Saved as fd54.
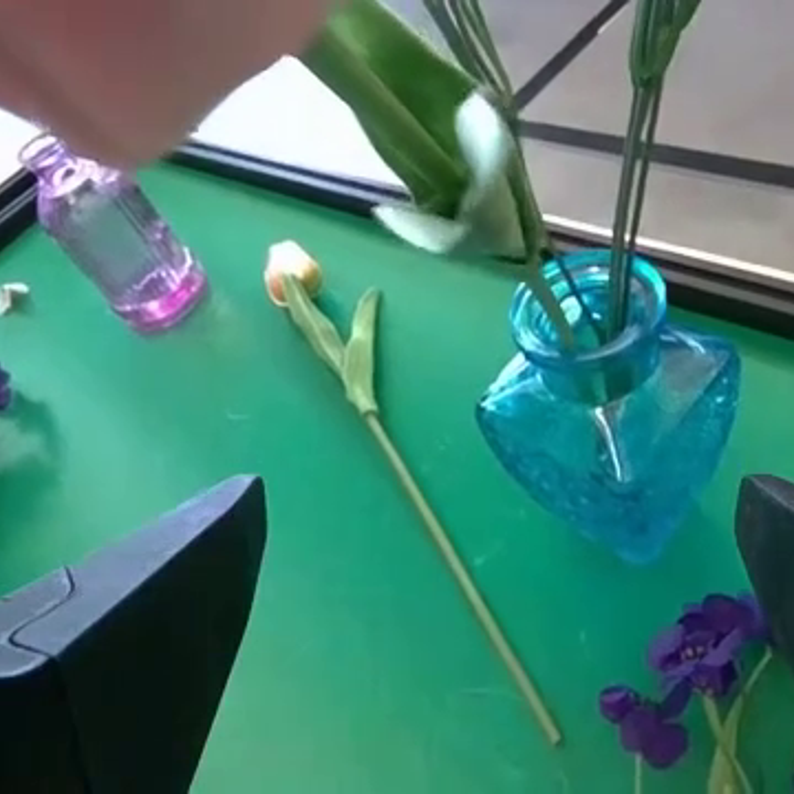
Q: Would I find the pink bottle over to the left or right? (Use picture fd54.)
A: Left.
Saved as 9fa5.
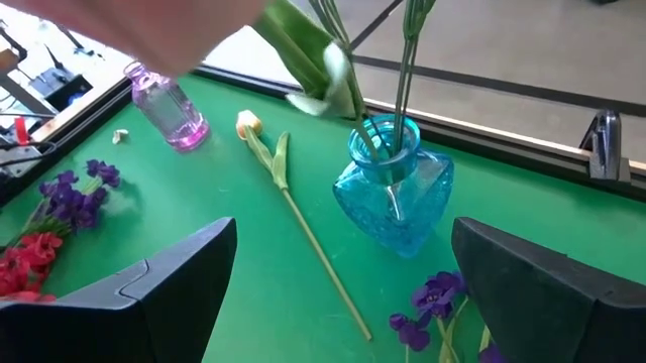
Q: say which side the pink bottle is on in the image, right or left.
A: Left.
